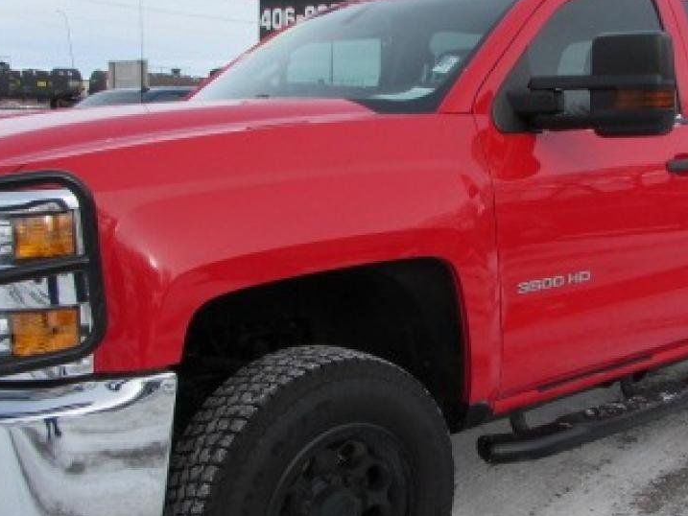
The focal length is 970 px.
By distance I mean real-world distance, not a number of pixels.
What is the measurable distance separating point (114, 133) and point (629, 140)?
176cm

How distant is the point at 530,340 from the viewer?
2.99 m

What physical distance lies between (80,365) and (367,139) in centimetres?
95

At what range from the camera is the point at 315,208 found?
2.43 metres

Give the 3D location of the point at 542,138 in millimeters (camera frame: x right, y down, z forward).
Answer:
(620, -373, 2987)

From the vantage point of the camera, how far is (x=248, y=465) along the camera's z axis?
2.30 metres

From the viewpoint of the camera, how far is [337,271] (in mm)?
2726

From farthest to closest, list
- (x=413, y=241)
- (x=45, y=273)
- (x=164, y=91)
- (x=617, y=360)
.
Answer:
(x=164, y=91), (x=617, y=360), (x=413, y=241), (x=45, y=273)

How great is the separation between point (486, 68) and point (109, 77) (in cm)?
1978

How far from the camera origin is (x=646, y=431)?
14.6 ft

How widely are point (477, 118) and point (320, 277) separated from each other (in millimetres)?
667

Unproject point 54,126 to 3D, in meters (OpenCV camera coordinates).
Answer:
(-0.70, -0.32, 2.44)

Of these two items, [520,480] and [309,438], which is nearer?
[309,438]

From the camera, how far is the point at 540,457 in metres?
3.21

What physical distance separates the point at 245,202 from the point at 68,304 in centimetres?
46

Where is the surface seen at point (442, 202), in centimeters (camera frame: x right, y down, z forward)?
(28, -15, 269)

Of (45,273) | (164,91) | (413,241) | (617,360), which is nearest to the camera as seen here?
(45,273)

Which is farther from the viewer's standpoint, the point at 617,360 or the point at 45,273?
the point at 617,360

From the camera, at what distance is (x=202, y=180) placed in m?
2.28

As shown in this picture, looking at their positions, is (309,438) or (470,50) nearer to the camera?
(309,438)

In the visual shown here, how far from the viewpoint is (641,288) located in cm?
332

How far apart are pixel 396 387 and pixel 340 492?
0.98 feet

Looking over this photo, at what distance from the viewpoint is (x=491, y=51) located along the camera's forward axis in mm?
3017
